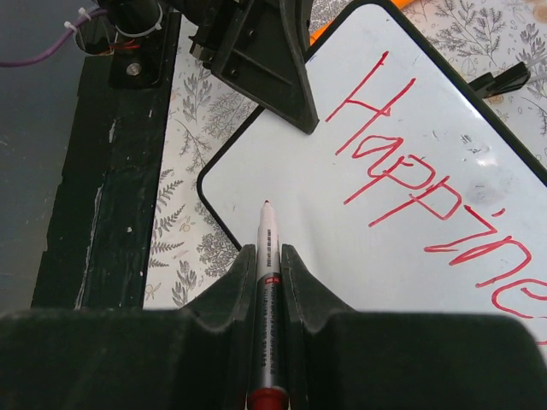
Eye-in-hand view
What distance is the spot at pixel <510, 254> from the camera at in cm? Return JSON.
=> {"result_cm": 20.6}
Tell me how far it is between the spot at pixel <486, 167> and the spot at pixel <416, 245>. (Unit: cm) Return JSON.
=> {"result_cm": 6.5}
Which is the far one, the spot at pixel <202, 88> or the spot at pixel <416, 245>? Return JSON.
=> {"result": "spot at pixel <202, 88>"}
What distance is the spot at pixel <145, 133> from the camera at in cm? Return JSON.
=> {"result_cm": 40.9}
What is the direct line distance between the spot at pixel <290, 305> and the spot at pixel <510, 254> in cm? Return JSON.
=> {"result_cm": 19.0}
